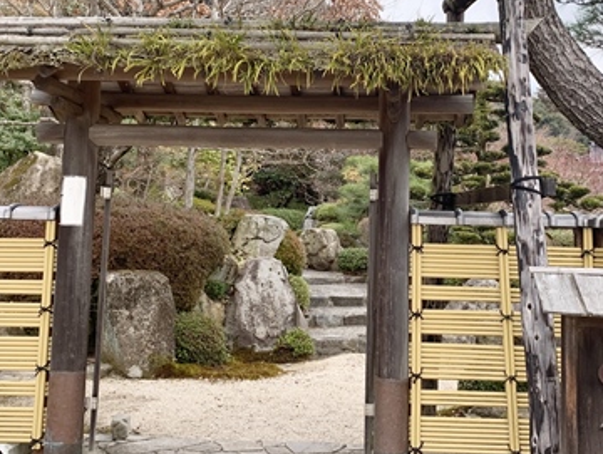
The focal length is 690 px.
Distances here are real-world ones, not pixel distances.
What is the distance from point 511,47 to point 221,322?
7040mm

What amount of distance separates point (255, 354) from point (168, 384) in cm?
194

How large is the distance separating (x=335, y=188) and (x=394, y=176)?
12.8 metres

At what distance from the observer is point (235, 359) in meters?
10.1

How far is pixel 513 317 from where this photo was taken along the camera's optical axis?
4914 mm

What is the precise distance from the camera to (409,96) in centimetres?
465

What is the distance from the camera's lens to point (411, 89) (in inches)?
174

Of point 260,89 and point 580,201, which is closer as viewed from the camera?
point 260,89

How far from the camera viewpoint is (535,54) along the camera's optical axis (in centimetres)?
555

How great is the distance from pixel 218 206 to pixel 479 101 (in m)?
7.21

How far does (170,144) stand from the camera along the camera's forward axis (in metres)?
5.20

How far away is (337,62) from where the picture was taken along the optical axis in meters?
4.22

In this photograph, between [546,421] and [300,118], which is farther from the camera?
[300,118]

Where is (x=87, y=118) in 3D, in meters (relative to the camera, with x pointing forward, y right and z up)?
(5.08, -1.53, 0.79)

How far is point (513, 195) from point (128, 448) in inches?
143

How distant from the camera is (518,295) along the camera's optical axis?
4.94m

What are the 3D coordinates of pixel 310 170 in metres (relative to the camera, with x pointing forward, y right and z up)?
(17.23, 0.24, 1.44)

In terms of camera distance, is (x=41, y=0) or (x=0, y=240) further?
(x=41, y=0)

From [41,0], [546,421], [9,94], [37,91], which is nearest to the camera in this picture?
[546,421]

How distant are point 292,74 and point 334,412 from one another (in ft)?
14.3

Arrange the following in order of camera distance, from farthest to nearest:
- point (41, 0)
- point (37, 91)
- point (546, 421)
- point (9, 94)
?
point (9, 94)
point (41, 0)
point (37, 91)
point (546, 421)

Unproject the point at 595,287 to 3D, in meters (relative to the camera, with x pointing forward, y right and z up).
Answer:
(3.47, 1.51, -0.31)

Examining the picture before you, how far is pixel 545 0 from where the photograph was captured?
5.53 meters
